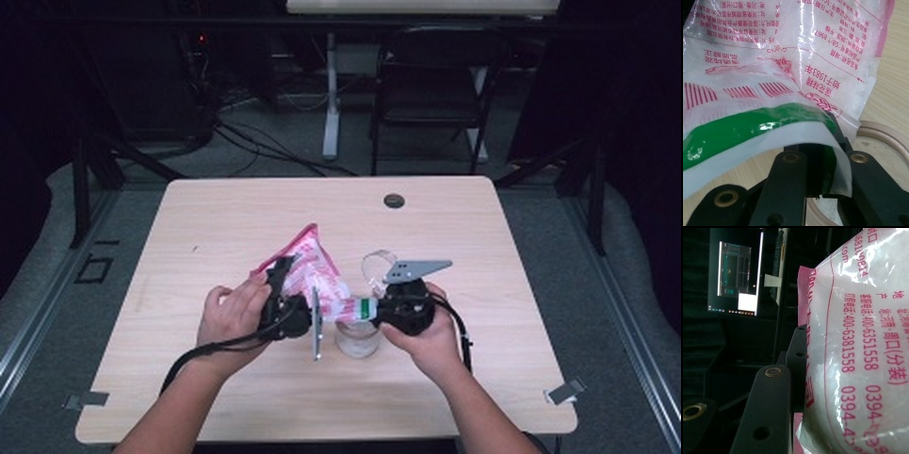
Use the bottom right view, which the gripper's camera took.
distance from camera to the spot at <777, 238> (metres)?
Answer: about 2.127 metres
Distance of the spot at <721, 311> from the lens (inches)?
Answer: about 107.2 inches
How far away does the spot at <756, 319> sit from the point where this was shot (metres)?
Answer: about 2.830 metres
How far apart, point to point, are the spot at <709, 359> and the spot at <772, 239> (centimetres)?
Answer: about 186.9 centimetres
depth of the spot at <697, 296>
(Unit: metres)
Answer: about 2.824 metres
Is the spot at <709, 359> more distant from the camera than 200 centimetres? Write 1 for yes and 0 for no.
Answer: 1
